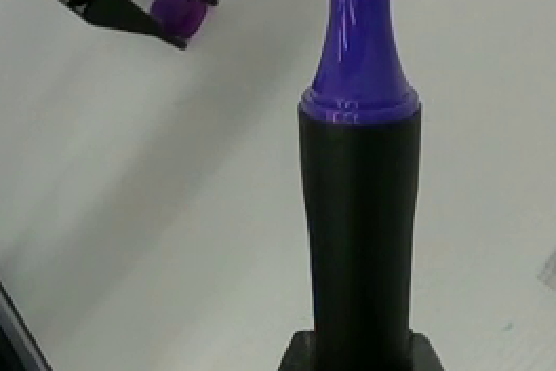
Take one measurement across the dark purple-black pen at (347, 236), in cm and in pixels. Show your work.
Physical size ≈ 1.4 cm
Edges: (310, 236), (411, 236)
Size in the image = 411 - 310 = 101 px
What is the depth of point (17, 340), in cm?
46.3
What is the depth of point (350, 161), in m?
0.105
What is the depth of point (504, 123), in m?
0.377
